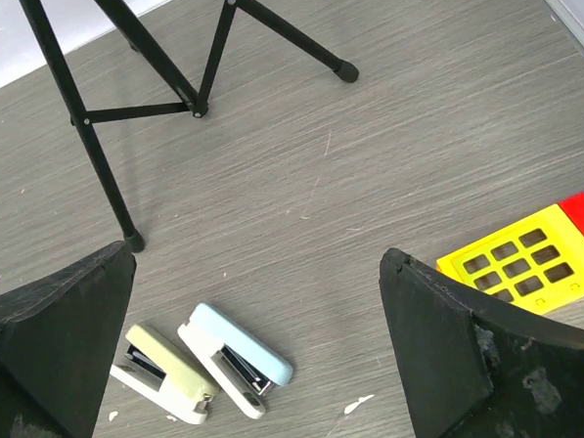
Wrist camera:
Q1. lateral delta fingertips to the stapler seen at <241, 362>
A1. Left: 0.015 m.

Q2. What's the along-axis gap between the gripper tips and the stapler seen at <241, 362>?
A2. 0.042 m.

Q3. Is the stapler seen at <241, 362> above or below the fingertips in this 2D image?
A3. Below.

